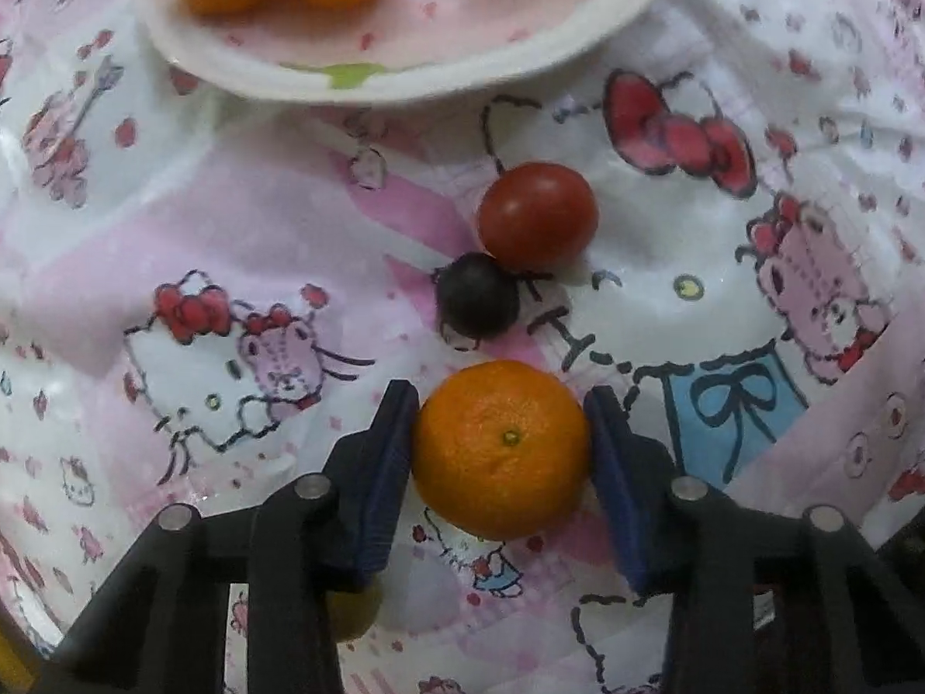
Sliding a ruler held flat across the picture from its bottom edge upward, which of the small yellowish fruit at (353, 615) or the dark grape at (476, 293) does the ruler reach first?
The small yellowish fruit
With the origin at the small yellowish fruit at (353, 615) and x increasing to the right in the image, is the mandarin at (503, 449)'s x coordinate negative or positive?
Positive
